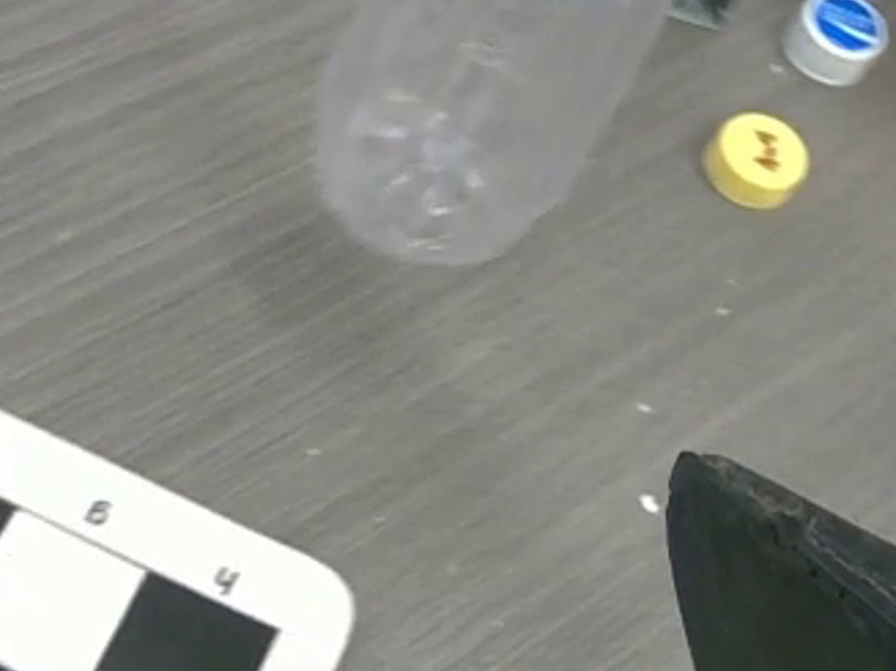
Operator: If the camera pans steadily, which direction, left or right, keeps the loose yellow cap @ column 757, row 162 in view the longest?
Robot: Right.
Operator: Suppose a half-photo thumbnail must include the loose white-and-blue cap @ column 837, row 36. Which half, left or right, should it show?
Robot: Right.
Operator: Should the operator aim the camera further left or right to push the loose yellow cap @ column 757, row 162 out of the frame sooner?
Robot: Left.
